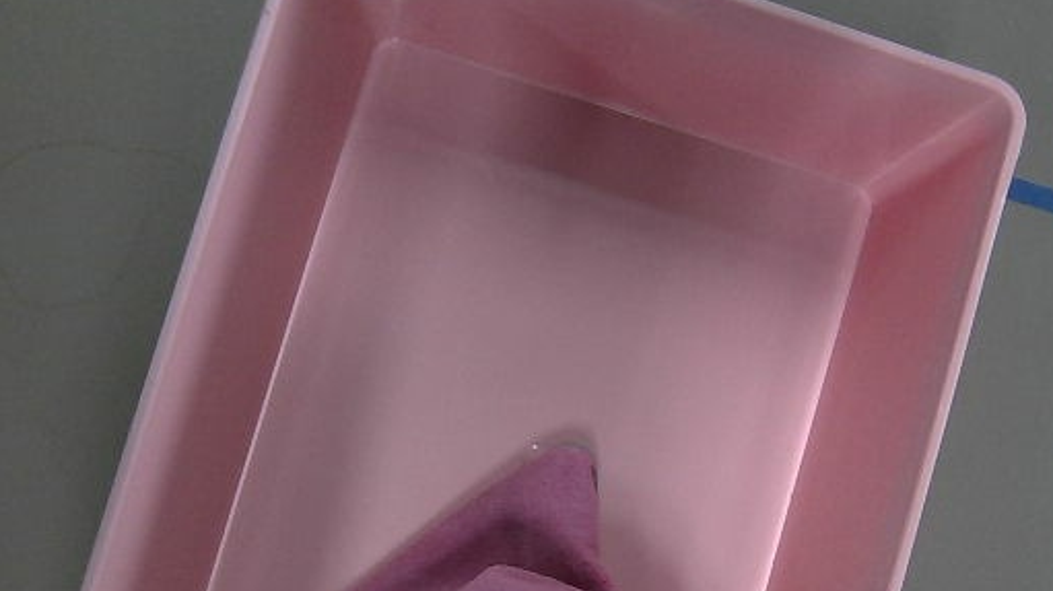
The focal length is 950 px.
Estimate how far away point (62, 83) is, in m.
0.39
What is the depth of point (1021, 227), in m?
0.42
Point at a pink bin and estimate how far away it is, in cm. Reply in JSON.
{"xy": [545, 186], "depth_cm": 40.2}
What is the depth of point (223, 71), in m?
0.39
